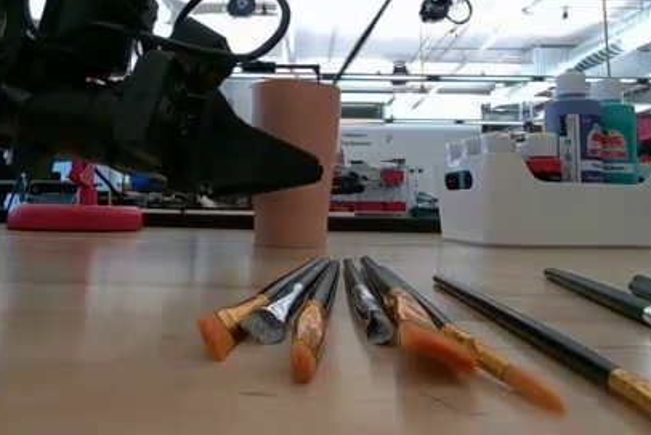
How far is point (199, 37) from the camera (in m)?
0.35
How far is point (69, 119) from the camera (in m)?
0.35
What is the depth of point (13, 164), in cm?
36.4
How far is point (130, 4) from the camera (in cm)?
37.4
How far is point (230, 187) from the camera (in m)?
0.36
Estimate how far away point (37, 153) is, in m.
0.38
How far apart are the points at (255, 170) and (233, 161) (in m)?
0.01
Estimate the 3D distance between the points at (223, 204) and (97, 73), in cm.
13.5
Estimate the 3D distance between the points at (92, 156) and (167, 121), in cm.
8.1
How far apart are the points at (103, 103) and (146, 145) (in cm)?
10.3
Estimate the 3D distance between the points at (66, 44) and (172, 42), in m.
0.07
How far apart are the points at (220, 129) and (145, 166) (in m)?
0.06
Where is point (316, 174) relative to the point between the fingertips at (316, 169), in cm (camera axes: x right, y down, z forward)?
0.1, 0.4, 1.1
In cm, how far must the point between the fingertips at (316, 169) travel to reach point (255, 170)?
4.3
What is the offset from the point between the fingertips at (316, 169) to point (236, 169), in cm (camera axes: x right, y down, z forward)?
-5.0, -0.1, -2.1
